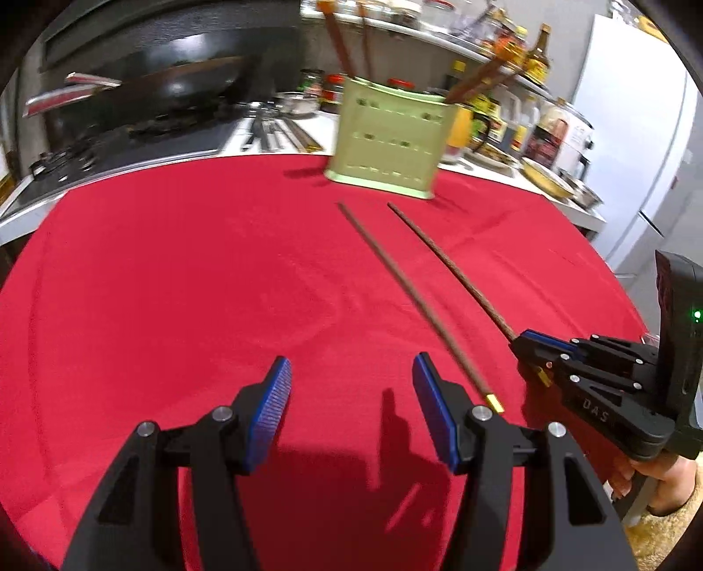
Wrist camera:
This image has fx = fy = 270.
As for point <408, 382> and point <335, 509>, the farther away is point <408, 382>.
From where the picture was taken, point <347, 440> is about 5 inches away.
Point <408, 382> lies at a distance from point <205, 335> of about 5 inches.
The estimated depth of point <190, 489> from the camera is 4 inches.
The Euclidean distance from point <542, 374> to point <335, 509> measures 7 inches.
Point <205, 335> is at a depth of 6 inches.
Along the camera's viewing axis, point <135, 318> is 6 inches out.
